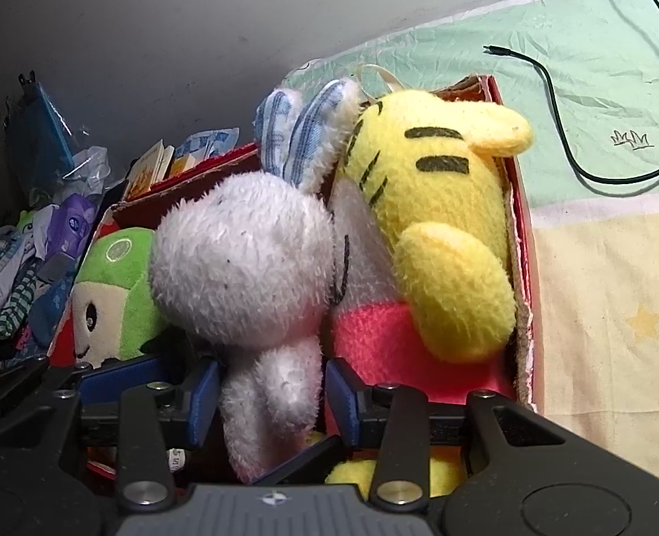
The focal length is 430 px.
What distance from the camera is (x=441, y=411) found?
91 mm

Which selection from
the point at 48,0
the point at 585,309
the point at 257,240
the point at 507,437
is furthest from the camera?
the point at 48,0

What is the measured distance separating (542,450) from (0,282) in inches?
32.26

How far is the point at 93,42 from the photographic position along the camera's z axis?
22.22 inches

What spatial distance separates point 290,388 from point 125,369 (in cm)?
7.8

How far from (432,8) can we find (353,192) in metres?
0.432

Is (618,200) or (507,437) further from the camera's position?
(618,200)

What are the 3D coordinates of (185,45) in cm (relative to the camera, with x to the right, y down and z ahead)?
(-20.6, -33.3, 56.0)

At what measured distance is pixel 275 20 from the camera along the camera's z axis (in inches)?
19.97

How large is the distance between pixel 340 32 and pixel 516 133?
46.3 centimetres

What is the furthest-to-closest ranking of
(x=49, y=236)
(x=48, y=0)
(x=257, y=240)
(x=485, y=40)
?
(x=49, y=236)
(x=48, y=0)
(x=485, y=40)
(x=257, y=240)

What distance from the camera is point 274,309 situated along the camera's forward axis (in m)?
0.144

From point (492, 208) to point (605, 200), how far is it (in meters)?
0.182

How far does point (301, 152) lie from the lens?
0.164 m

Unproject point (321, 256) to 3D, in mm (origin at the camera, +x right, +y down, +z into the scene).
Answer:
(-3, -4, 155)

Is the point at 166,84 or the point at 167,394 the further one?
the point at 166,84

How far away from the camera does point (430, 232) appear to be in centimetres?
11.4

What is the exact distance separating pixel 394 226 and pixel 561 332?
16.0 cm

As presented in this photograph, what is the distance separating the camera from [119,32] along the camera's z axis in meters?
0.546

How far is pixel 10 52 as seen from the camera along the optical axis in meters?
0.584

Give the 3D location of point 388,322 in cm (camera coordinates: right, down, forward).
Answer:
(2.0, 1.8, 14.2)

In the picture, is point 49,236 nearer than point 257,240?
No

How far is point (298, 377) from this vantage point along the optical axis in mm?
144
